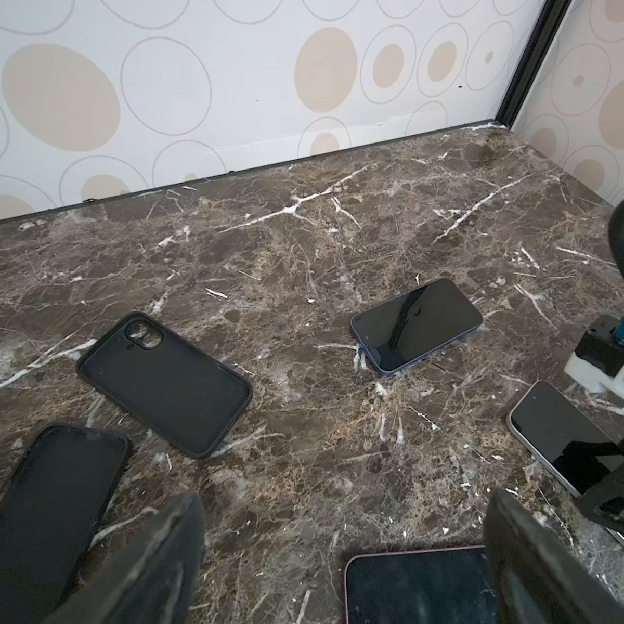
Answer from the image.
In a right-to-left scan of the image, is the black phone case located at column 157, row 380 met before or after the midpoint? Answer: After.
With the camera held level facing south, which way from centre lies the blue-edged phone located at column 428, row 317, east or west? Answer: West.
